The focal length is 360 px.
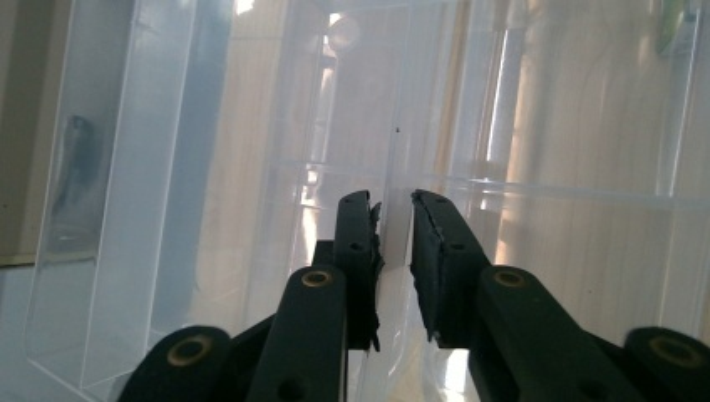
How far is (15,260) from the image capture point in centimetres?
99.4

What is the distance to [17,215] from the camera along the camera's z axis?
0.992 metres

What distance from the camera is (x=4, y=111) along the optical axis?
946 millimetres

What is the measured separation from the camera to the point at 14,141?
96.8 centimetres

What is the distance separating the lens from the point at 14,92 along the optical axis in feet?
3.151

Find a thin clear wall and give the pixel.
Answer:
[396, 158]

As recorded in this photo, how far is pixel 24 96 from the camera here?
0.977 metres

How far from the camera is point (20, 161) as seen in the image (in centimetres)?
98.7
